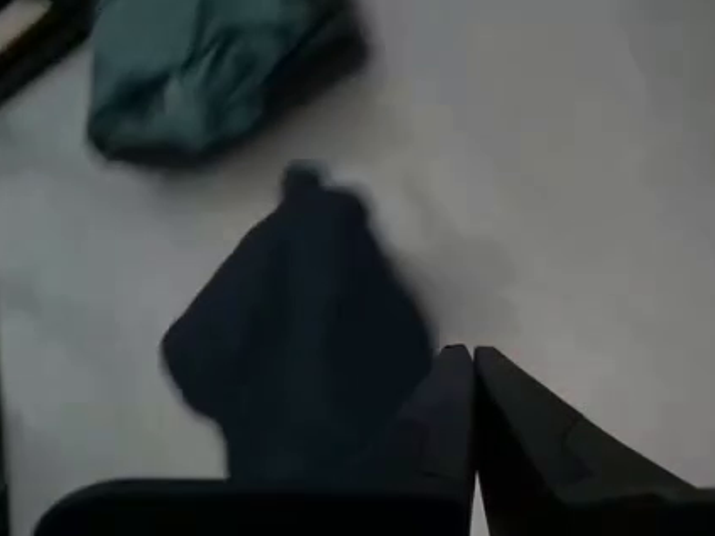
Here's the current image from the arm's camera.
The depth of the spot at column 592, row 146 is 34.5 cm.
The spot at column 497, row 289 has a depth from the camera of 34.2 cm.
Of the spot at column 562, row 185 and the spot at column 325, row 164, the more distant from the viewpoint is the spot at column 325, row 164.
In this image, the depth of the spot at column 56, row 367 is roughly 50.1 cm.
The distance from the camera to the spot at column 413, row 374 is 32.9 cm.
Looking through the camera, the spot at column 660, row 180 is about 31.7 cm away.
